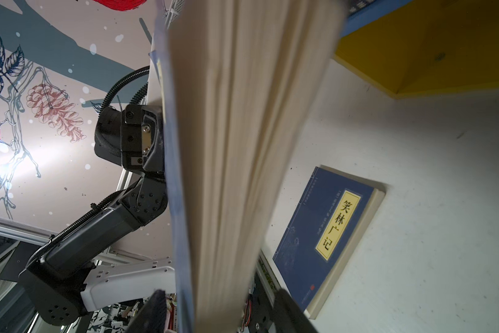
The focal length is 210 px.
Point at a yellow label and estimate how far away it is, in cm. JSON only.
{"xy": [334, 230], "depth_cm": 28.8}
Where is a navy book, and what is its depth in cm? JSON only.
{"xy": [340, 202], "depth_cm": 29.4}
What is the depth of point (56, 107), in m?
0.589
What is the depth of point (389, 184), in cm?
25.2
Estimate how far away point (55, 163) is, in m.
0.628
